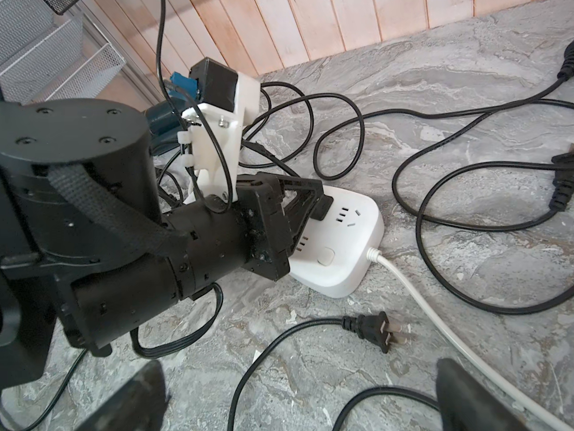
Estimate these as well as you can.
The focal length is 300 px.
Query: Scanning the gripper right-to-left across the camera view, does it line up with the black plug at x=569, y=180 after or before crossing where it is now?
(A) before (B) after
Result: A
Query: If I tell a helper to swap the black plug with the white square power strip, in which direction would they carry the black plug across the image, left or right?
(A) left (B) right
Result: A
Query: When handing tools across in bottom-to-top image order, which of the white square power strip or the black plug passes over last?
(A) the white square power strip (B) the black plug
Result: B
